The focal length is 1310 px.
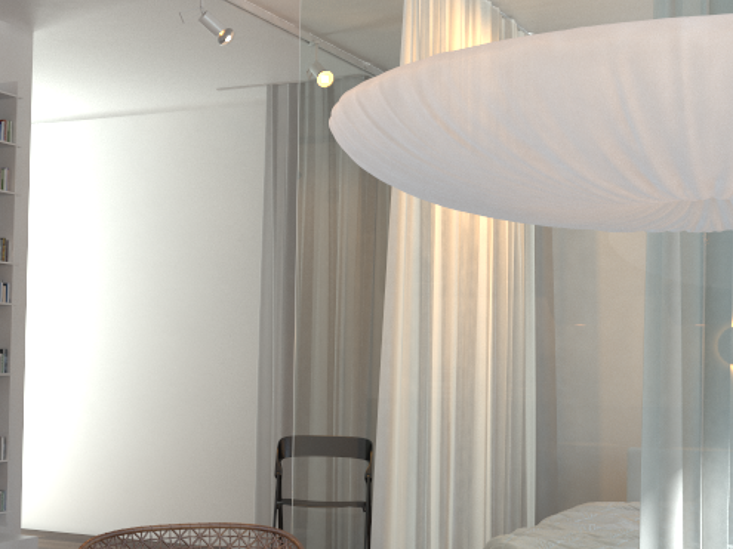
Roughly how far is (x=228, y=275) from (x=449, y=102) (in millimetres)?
6081

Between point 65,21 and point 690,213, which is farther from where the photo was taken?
point 65,21

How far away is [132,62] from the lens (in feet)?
23.5

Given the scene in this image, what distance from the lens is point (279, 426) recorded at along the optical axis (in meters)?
7.52

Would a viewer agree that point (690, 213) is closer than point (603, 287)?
Yes

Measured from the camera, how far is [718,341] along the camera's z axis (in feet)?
12.1

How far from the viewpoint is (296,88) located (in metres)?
7.64

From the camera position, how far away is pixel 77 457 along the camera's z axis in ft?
27.9

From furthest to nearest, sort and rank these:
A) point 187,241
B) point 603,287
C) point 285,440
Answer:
point 187,241 → point 285,440 → point 603,287

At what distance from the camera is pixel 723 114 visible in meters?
1.98

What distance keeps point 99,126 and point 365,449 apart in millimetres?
5078

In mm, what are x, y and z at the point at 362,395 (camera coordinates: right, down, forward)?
(-15, 382, 4119)

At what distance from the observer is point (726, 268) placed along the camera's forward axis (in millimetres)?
3705

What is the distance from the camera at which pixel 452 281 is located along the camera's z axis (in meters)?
4.02

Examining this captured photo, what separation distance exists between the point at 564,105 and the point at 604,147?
0.38 feet

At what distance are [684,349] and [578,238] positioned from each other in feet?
1.44

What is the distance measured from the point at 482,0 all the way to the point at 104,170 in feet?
16.3

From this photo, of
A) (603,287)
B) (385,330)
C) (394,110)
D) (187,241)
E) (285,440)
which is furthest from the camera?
(187,241)

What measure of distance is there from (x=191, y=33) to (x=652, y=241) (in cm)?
340

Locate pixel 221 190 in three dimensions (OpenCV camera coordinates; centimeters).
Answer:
(-91, -53, 819)

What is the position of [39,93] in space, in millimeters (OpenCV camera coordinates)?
(-2024, -1119, 8001)

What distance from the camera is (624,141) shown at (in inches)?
82.0
